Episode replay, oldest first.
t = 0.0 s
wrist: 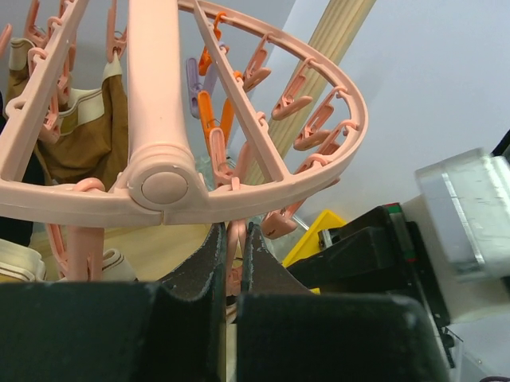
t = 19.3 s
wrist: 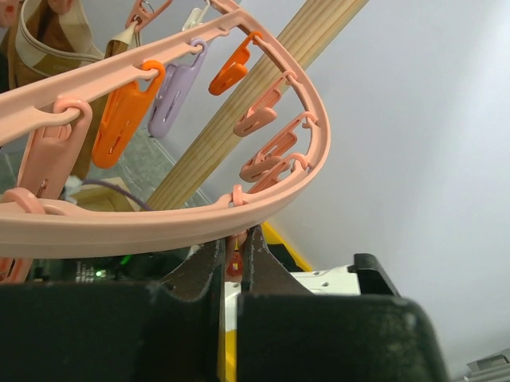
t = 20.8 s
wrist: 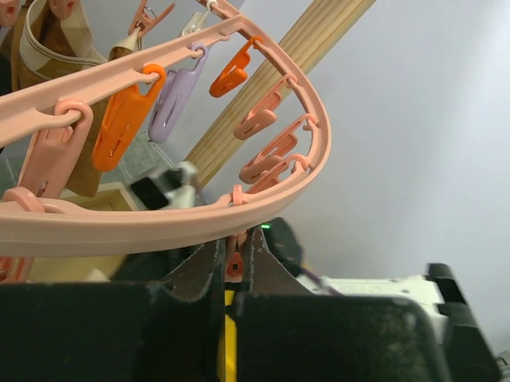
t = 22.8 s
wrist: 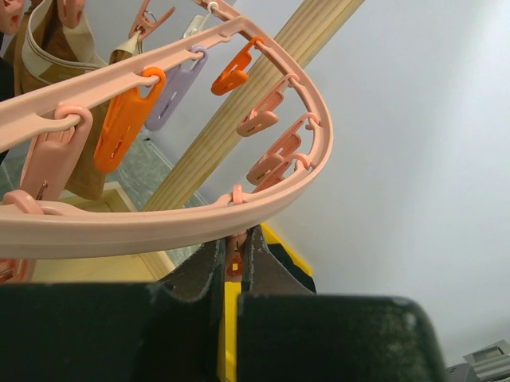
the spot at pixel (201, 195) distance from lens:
86.1 cm
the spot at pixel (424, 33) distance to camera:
57.2 cm
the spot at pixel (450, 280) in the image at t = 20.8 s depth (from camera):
36.1 cm
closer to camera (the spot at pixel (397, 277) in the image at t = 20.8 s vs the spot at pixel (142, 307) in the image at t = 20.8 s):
the spot at pixel (142, 307) in the image at t = 20.8 s
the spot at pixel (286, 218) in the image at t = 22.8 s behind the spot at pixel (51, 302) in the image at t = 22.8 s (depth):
77.7 cm
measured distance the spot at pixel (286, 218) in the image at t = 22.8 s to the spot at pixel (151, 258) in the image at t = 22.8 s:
36.8 cm
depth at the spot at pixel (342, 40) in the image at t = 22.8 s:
62.6 cm
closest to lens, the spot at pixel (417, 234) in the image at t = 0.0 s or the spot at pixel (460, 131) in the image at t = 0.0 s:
the spot at pixel (417, 234) in the image at t = 0.0 s
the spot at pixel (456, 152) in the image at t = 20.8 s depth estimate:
61.0 cm
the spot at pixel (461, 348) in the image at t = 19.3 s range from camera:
73.6 cm
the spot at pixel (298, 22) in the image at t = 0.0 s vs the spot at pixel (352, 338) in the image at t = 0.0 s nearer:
the spot at pixel (352, 338) in the image at t = 0.0 s
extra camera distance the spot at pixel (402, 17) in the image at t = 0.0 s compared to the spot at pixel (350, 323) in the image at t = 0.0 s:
57.7 cm
